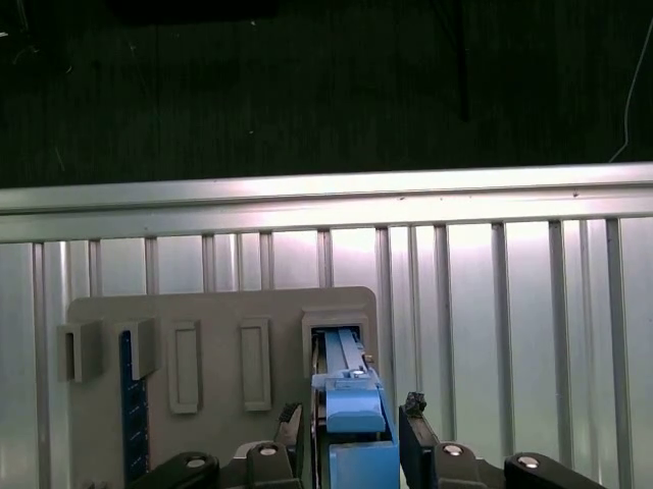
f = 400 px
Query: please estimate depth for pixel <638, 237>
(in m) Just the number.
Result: 0.275
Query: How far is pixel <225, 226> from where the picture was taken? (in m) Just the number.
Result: 0.275
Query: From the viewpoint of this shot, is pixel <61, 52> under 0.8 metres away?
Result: No.
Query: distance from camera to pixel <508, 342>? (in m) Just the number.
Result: 0.274
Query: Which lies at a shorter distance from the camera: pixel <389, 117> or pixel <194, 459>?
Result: pixel <194, 459>
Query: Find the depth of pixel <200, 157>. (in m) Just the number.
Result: 1.072
